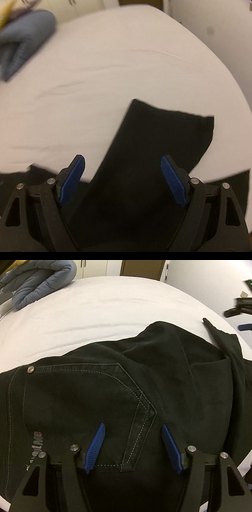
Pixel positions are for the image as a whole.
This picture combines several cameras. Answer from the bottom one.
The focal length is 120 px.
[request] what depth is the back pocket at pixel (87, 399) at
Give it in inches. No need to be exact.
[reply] 5 inches
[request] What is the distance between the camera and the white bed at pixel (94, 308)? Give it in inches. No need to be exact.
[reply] 11 inches
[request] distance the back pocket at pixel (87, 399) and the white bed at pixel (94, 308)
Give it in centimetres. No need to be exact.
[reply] 28 centimetres
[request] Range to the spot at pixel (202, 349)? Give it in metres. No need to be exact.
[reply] 0.18 metres
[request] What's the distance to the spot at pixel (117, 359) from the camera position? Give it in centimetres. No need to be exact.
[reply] 14 centimetres
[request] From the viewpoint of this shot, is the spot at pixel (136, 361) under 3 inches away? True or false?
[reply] False
